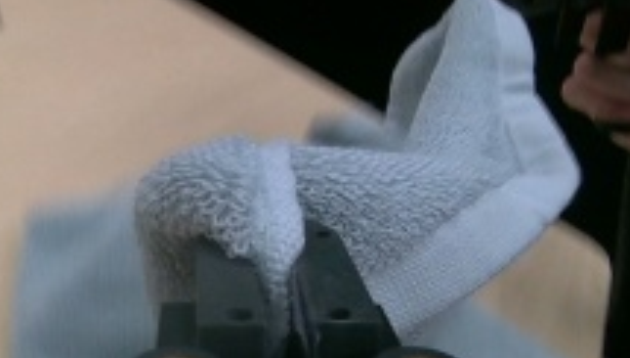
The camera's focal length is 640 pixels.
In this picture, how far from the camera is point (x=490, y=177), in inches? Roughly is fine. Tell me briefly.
The photo places point (x=490, y=177) at a depth of 6 inches.
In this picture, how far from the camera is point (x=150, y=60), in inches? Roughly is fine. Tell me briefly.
The photo places point (x=150, y=60) at a depth of 21 inches.
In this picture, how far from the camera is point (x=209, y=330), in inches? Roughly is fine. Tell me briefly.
The photo places point (x=209, y=330) at a depth of 3 inches.
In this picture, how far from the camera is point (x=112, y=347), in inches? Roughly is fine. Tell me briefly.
The photo places point (x=112, y=347) at a depth of 10 inches.
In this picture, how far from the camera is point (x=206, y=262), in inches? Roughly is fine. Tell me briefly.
The photo places point (x=206, y=262) at a depth of 4 inches.
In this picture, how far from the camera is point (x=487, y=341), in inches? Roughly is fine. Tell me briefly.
The photo places point (x=487, y=341) at a depth of 16 inches.
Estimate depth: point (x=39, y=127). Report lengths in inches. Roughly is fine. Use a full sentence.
The estimated depth of point (x=39, y=127) from the camera is 15 inches.
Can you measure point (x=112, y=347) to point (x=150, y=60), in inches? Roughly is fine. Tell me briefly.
The Euclidean distance from point (x=112, y=347) to point (x=150, y=60) measures 13 inches.
